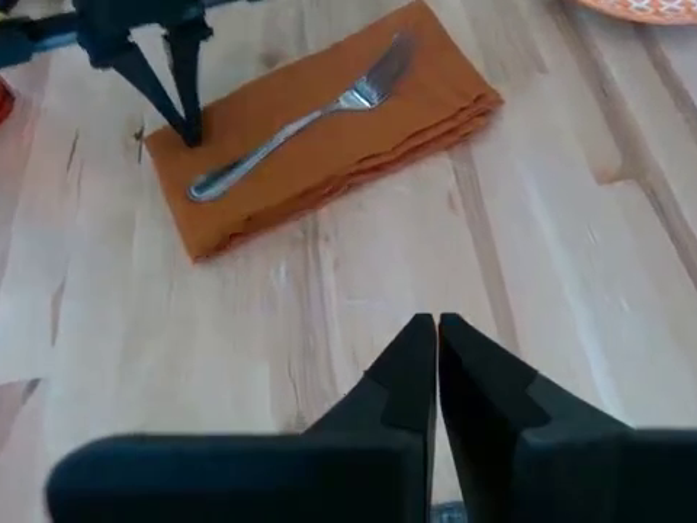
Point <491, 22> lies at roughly 37.2 cm from the camera.
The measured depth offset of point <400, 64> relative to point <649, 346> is 10.2 cm.
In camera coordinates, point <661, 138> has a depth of 30.3 cm.
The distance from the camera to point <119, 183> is 35.7 cm.
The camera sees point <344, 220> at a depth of 31.4 cm.
